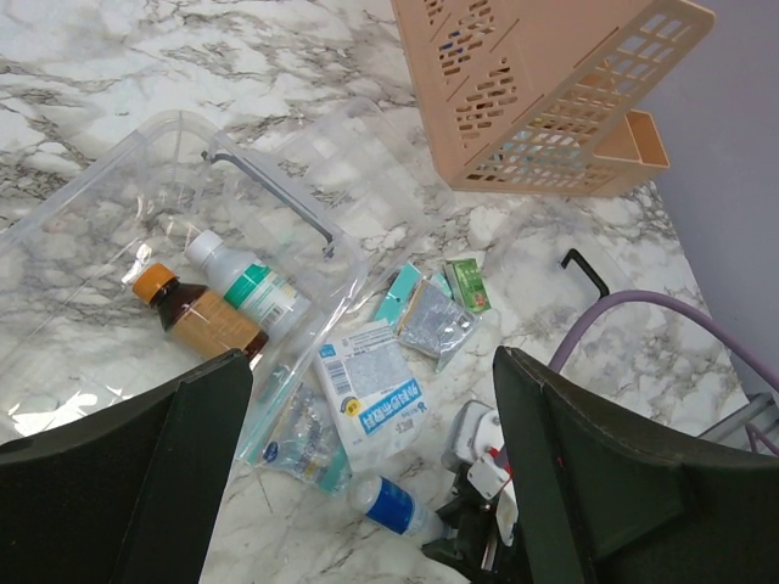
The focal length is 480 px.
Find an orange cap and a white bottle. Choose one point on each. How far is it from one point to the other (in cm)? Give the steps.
Orange cap: pixel (158, 274), depth ~ 34.1 cm
White bottle: pixel (250, 286), depth ~ 36.0 cm
Gap across the image ~ 6.1 cm
Depth gap = 36.0 - 34.1 = 1.9 cm
Distance = sqrt(gap across the image**2 + depth gap**2) = sqrt(6.1**2 + 1.9**2) = 6.4 cm
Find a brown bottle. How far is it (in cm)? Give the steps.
Position in the image: (199, 319)
Edges: (140, 276), (257, 359)
Apparent span = sqrt((257 - 140)**2 + (359 - 276)**2) = 143 px
True span ~ 10.1 cm
Depth = focal length * true span / apparent span = 480 * 10.1 / 143 = 33.9 cm
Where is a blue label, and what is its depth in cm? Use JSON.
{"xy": [393, 402], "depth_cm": 41.0}
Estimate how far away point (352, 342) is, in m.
0.412
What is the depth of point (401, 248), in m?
0.492
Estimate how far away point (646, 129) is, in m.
0.645
